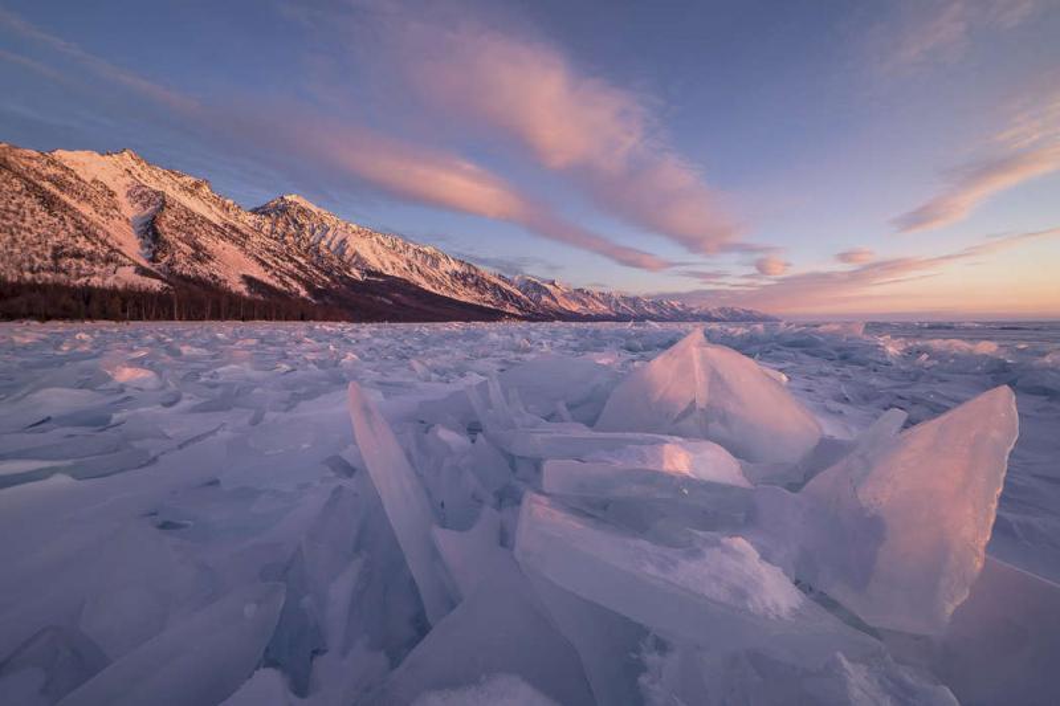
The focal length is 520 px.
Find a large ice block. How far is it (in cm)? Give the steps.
Location: (677, 583)
Edges: (518, 533), (868, 641)
Apparent size = √((868 − 518)² + (641 − 533)²) = 366 px
Real size ≈ 85.0 cm
Depth = focal length × real size / apparent size = 520 × 85.0 / 366 = 120.8 cm
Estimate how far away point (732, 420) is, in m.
1.266
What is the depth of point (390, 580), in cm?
122.9
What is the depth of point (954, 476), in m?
1.222
